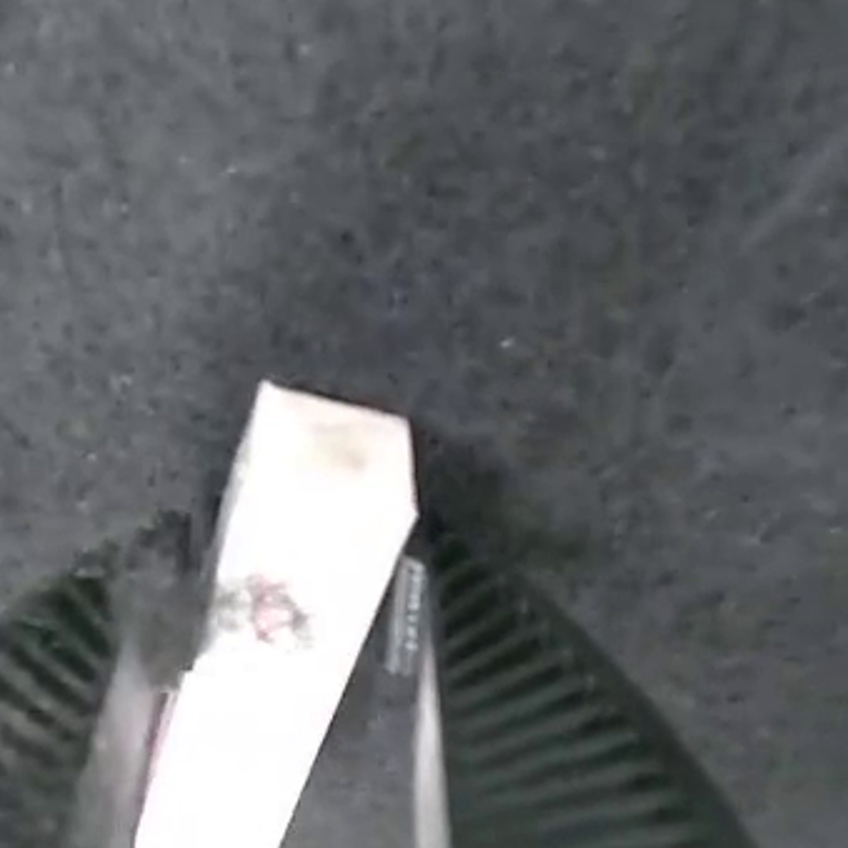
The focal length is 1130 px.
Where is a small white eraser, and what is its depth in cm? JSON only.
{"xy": [316, 519], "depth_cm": 10.8}
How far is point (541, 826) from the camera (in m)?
0.09
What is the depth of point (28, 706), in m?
0.10
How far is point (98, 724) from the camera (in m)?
0.10
